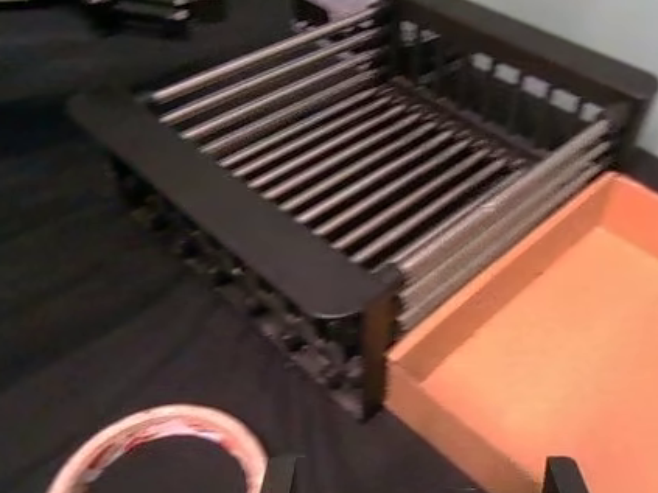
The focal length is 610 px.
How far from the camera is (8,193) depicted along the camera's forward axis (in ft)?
1.41

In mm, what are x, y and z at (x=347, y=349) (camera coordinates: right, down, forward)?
(9, 45, 268)

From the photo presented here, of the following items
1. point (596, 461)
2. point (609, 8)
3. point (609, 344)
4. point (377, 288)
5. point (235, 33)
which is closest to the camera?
point (377, 288)

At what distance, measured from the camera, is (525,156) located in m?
0.42

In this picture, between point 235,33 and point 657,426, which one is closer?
point 657,426

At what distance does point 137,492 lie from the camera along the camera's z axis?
0.27 metres

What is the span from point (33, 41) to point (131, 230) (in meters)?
0.31

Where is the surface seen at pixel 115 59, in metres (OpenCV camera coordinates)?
(-0.184, -0.162, 0.572)

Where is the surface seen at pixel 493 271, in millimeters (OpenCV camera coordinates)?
(83, 12, 301)

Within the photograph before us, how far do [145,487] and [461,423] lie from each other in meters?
0.14

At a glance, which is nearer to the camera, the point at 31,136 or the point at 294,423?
the point at 294,423

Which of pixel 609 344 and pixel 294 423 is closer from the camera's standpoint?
pixel 294 423

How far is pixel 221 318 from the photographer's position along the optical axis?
341 millimetres

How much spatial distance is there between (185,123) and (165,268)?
0.300ft

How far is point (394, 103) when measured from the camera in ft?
1.57

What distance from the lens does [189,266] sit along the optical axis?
36.8 cm

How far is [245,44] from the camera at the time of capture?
1.934 ft

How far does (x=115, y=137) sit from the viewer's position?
0.32 metres

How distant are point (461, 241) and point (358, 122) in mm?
214

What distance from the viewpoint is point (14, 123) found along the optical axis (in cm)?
49.6

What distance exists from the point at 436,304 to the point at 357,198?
0.443ft

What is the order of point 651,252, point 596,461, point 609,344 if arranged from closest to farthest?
point 596,461 → point 609,344 → point 651,252

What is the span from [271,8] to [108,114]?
0.37 metres
